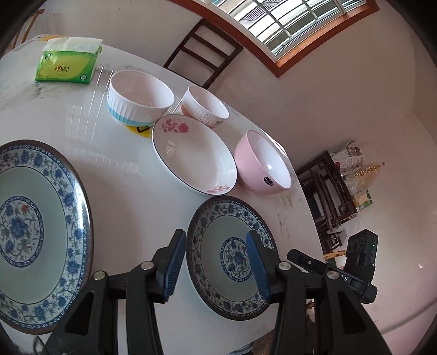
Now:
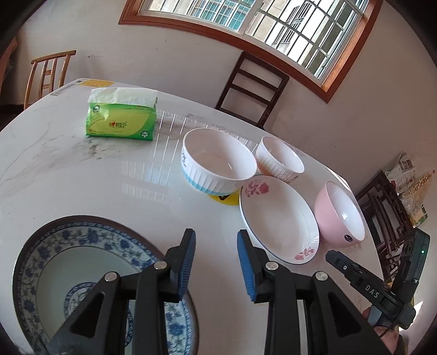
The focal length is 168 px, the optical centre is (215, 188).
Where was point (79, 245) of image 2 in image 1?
[14, 166]
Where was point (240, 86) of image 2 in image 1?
[191, 50]
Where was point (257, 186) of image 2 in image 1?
[177, 125]
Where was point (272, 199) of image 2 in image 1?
[192, 139]
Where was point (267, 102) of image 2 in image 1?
[215, 68]
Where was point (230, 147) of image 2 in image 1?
[153, 87]
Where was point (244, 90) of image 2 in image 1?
[194, 54]
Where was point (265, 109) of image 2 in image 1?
[211, 74]
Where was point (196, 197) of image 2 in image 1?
[115, 128]
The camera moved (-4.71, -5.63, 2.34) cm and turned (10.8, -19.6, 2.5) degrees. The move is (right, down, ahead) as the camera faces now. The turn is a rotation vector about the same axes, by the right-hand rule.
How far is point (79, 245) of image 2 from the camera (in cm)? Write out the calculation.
Match in image 1: (14, 166)
Lens distortion: too large to triangulate
Depth ≈ 12.4 cm
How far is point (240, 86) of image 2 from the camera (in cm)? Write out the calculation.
Match in image 1: (191, 50)
Lens distortion: too large to triangulate
Depth ≈ 90.1 cm
